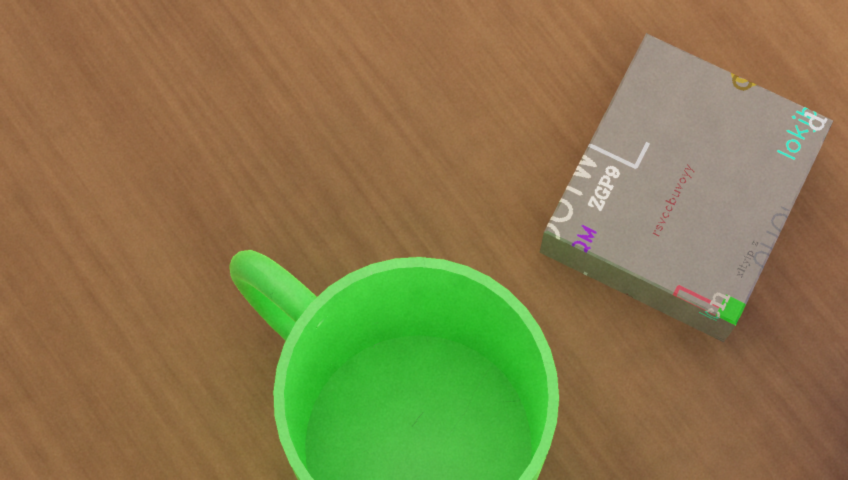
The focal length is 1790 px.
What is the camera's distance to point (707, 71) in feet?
2.017

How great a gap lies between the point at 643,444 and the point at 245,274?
0.155m

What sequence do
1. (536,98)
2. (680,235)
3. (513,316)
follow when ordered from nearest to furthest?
(513,316) < (680,235) < (536,98)

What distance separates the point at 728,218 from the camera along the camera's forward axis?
60.0 cm

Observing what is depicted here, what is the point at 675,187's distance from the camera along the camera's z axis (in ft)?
1.980

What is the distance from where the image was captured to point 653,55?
24.27 inches

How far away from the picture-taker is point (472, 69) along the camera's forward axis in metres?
0.644

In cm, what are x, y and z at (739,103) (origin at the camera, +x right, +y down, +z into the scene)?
(10.8, -4.7, 61.2)

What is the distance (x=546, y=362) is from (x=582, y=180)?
0.341ft

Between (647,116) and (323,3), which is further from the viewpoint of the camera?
(323,3)

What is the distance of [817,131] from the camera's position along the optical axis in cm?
60.9

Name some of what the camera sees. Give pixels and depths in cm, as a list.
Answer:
- mug (405, 372): 61.0 cm

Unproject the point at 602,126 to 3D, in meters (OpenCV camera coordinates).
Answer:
(0.061, -0.039, 0.610)

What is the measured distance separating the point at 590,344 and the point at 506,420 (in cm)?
4.0

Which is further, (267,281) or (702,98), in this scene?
(702,98)

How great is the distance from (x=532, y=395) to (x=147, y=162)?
0.167 meters

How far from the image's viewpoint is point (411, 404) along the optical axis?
607mm

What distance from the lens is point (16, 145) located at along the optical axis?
2.091 ft
